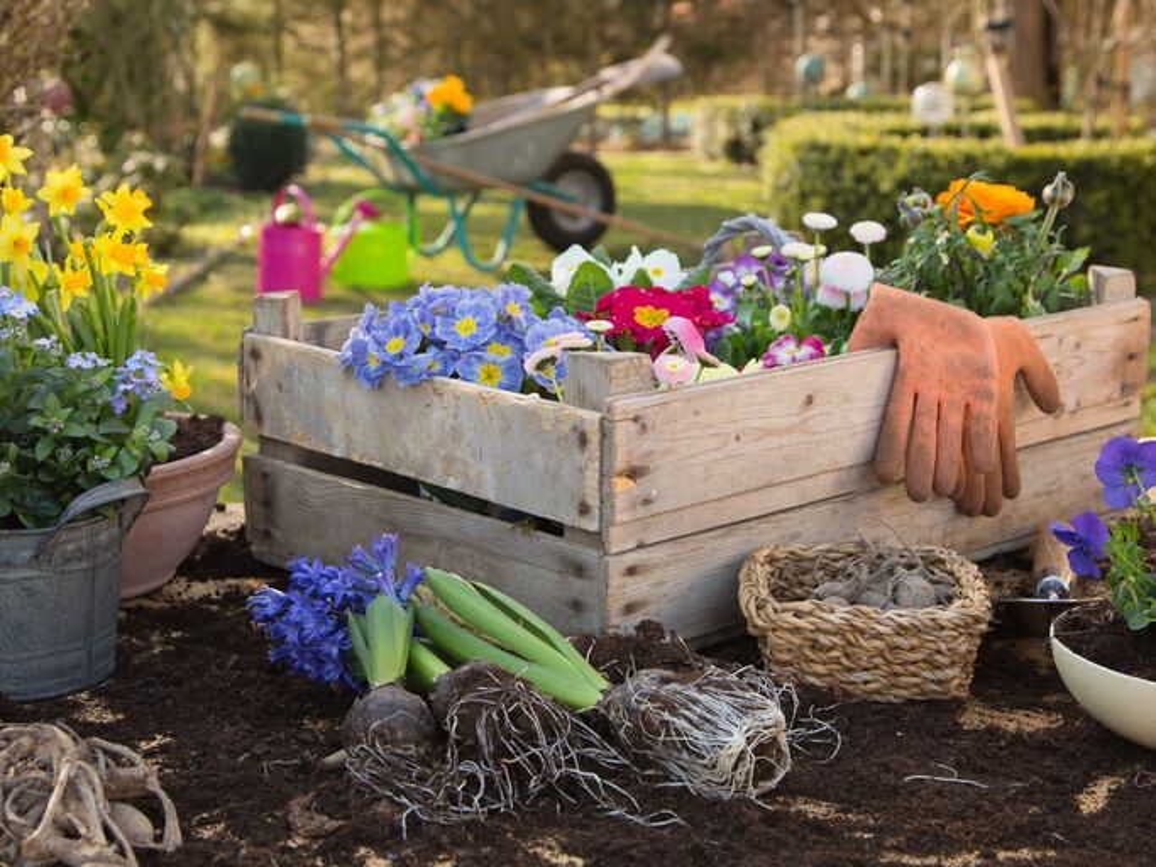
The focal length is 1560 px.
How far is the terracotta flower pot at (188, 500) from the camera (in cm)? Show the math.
Opposite edges: (224, 422), (133, 599)
True size ≈ 38.5 cm
Size in pixels = √((224 - 133)² + (599 - 422)²) = 199 px
Depth = focal length · true size / size in pixels = 1560 · 38.5 / 199 = 301.8 cm
